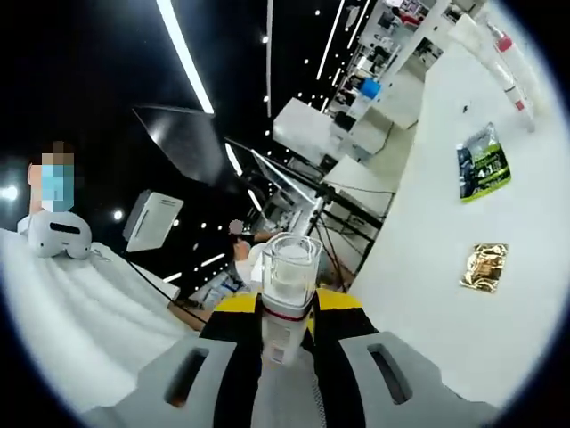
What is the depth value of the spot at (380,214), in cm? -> about 190.9 cm
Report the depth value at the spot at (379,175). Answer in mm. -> about 2728 mm
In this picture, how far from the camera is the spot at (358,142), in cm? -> about 349.7 cm
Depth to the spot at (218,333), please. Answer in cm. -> about 6.3 cm
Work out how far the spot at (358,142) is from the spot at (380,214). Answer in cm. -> about 218.9 cm
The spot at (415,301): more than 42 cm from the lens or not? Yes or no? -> no
